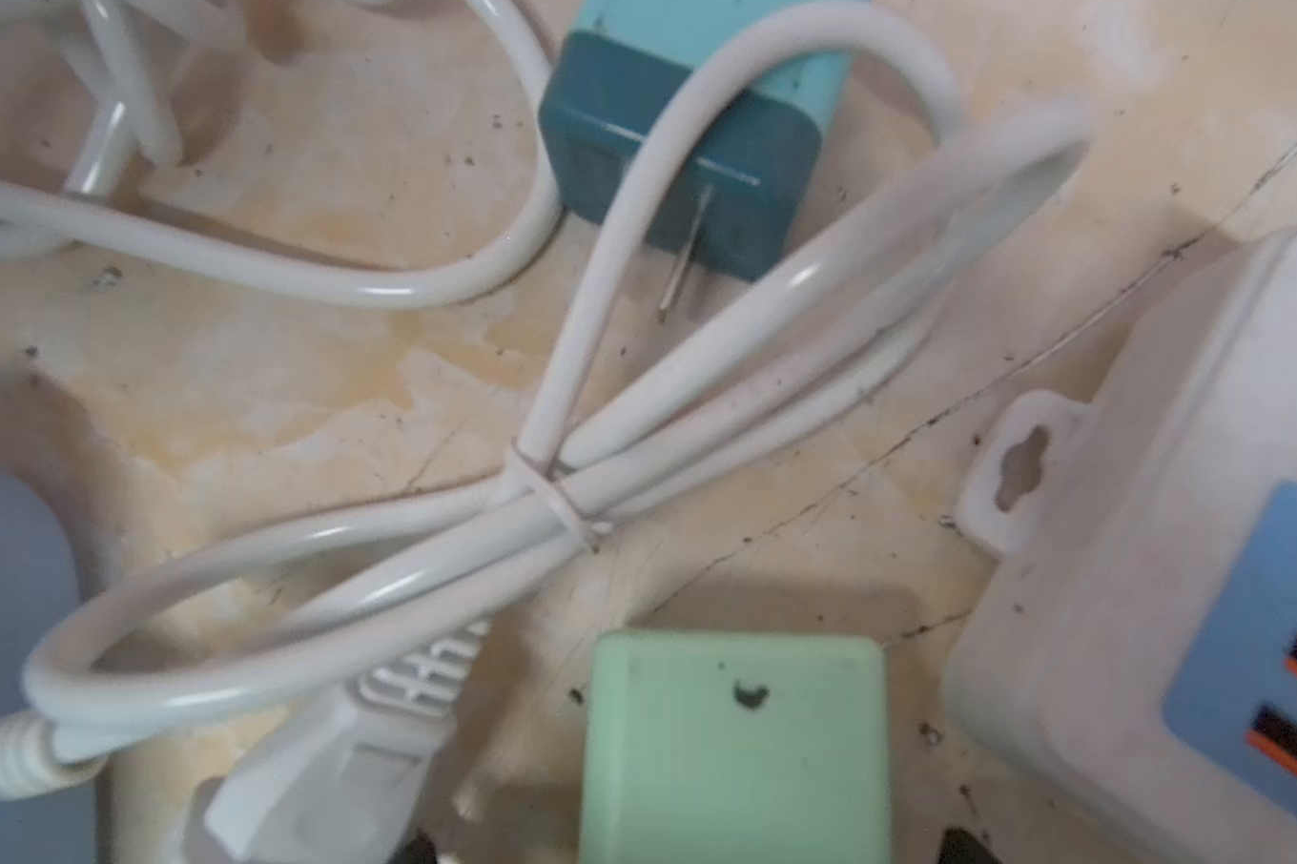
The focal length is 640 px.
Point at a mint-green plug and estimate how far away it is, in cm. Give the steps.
Location: (734, 807)
Edge pixels: (579, 828), (892, 828)
Apparent size = 892 - 579 = 313 px
True size ≈ 4.0 cm
Distance from the camera = focal length * true size / apparent size = 640 * 4.0 / 313 = 8.2 cm
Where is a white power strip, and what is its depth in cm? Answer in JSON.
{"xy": [1240, 568], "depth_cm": 7.9}
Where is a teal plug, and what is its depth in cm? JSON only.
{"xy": [786, 155], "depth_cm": 9.0}
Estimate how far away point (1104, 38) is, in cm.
12.0
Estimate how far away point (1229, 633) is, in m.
0.078
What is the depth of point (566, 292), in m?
0.115
